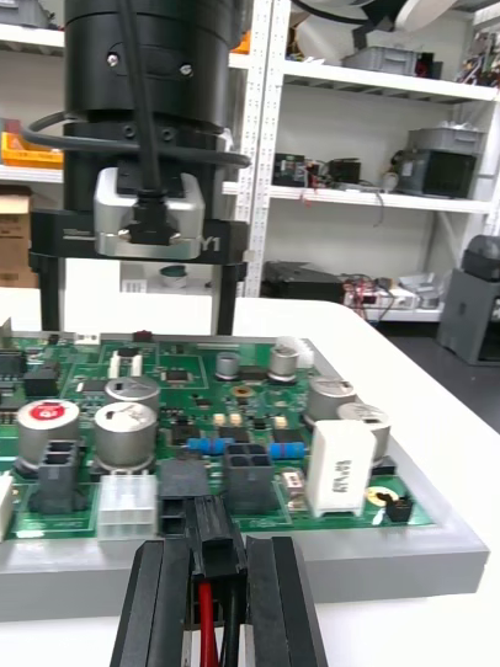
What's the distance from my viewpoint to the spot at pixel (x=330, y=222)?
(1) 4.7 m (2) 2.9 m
2
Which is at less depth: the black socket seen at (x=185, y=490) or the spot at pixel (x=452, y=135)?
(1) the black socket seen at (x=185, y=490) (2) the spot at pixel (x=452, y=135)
1
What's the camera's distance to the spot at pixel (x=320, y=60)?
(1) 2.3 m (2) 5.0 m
1
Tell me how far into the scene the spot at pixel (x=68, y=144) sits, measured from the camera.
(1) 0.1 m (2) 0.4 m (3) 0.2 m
3
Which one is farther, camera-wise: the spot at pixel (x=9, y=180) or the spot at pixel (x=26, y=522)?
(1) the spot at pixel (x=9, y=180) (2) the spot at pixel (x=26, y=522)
1
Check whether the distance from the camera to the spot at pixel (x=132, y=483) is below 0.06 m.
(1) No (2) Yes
1
